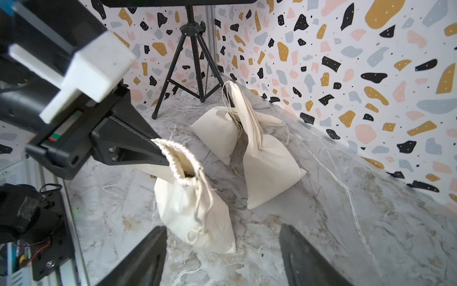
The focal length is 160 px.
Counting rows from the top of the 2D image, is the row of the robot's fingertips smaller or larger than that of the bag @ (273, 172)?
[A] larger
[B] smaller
[A]
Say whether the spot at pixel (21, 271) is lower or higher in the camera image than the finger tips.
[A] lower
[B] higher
[A]
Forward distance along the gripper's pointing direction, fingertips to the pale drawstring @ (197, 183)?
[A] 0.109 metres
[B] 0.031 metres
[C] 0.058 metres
[C]
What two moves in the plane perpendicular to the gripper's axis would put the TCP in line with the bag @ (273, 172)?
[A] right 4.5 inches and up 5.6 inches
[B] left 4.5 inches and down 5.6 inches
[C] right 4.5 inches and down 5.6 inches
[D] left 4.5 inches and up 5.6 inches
[C]
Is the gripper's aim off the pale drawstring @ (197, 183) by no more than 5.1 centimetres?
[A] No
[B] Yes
[B]
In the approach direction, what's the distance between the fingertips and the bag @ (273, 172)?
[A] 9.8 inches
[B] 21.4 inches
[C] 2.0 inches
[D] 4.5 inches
[A]
